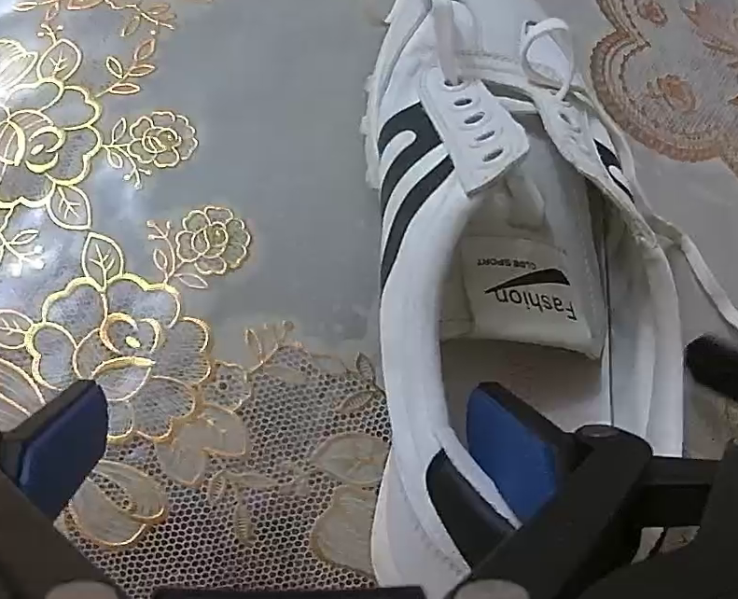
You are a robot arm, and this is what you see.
Looking at this photo, would you say the spot at pixel (483, 430) is nearer to the camera than the spot at pixel (452, 280)? Yes or no?
yes

Looking at this photo, would you say the spot at pixel (400, 318) is nearer to the camera than the spot at pixel (263, 533)? Yes or no?
yes

Looking at this photo, would you say the spot at pixel (538, 222) is nearer to the camera than the spot at pixel (730, 270)? Yes or no?
yes

From the camera, how far is the spot at pixel (322, 58)?
26.7 centimeters

